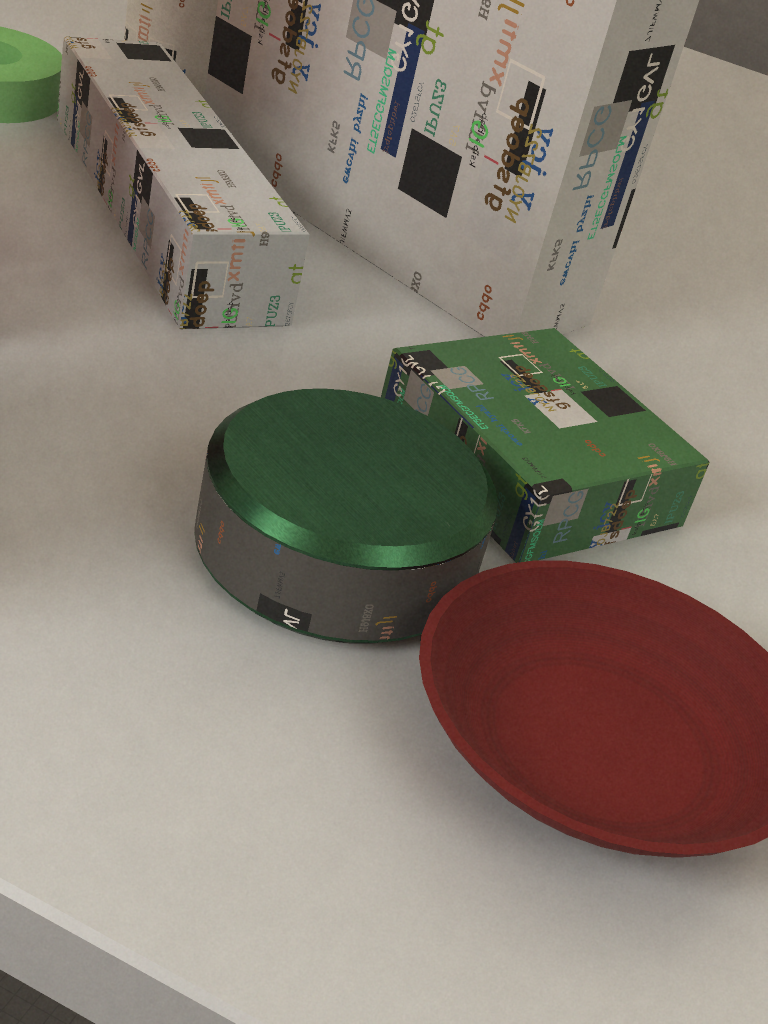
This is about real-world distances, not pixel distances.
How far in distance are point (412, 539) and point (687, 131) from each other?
0.518m

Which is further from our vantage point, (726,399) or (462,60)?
(726,399)

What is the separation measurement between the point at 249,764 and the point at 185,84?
1.156 feet

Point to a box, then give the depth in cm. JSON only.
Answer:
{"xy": [552, 440], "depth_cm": 45.2}

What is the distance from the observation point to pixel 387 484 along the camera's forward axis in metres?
0.400

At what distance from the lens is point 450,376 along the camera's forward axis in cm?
47.1

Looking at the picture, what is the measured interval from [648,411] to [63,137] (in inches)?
11.96

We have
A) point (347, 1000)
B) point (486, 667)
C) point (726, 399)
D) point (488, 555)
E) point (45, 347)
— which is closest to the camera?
point (347, 1000)

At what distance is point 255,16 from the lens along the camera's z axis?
0.595 metres

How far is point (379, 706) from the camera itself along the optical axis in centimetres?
37.8

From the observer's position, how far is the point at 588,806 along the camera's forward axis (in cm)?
35.9

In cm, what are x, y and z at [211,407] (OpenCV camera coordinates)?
(-5.8, -3.5, 47.8)

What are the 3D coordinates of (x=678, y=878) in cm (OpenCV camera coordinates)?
(7.3, 9.1, 35.1)

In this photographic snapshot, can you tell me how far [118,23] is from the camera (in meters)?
0.760

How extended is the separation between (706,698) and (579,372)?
14.0cm

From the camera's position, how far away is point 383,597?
1.254 ft

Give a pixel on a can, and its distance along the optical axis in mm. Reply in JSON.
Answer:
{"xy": [341, 513], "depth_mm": 384}

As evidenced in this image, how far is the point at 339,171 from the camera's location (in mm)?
587

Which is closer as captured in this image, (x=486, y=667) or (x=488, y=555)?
(x=486, y=667)
